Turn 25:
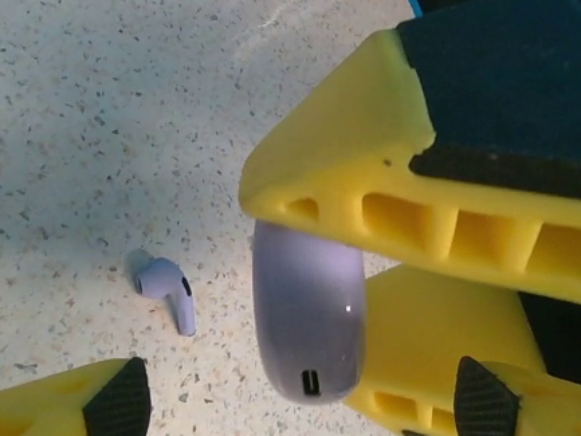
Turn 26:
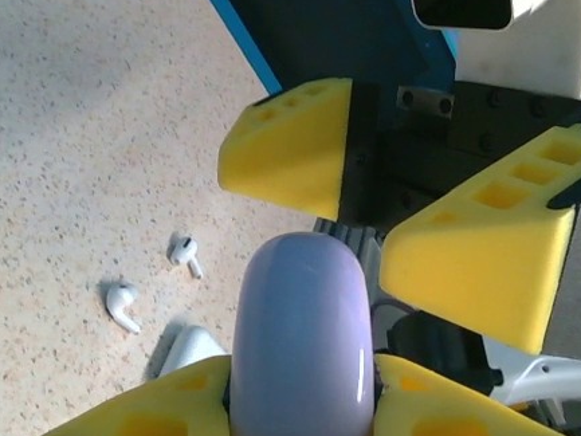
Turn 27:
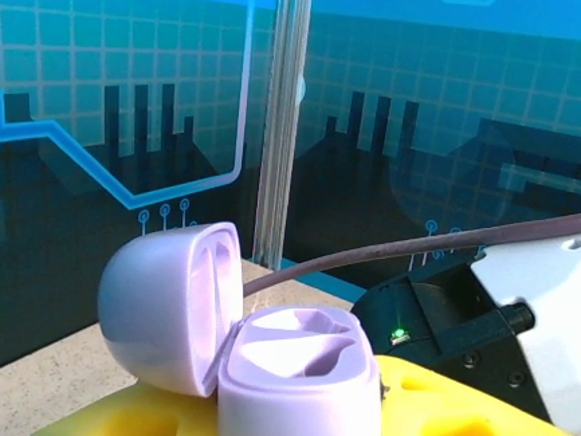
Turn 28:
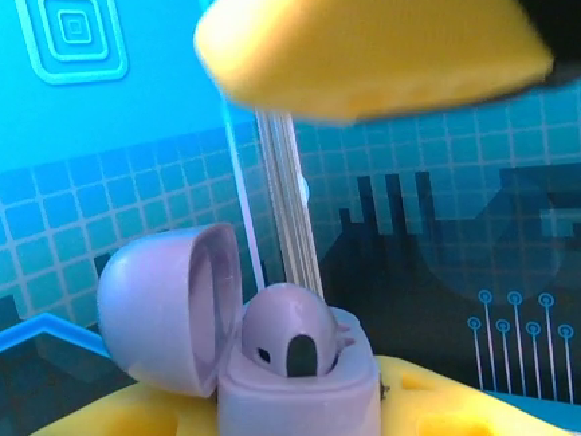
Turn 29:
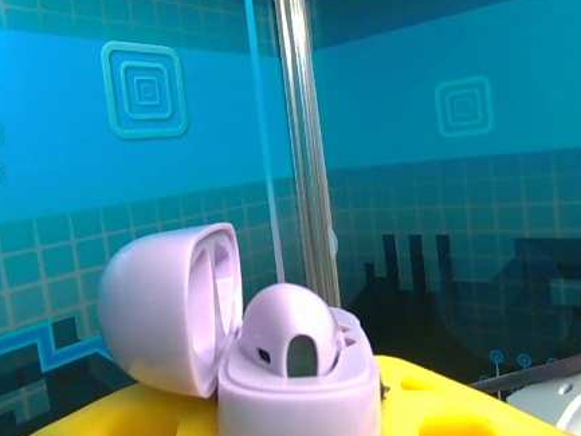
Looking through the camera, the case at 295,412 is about 5 centimetres away.
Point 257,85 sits 79 centimetres from the camera.
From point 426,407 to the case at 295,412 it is 2 centimetres.
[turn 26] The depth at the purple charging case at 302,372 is 7 centimetres.
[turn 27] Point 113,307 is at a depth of 7 centimetres.
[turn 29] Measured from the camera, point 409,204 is 76 centimetres away.
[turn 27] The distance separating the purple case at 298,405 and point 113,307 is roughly 3 centimetres.
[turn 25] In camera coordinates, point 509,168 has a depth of 6 centimetres.
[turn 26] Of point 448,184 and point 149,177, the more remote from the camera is point 149,177.
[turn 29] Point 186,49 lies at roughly 69 centimetres from the camera.
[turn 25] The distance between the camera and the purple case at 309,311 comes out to 9 centimetres.
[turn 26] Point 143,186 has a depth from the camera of 38 centimetres.
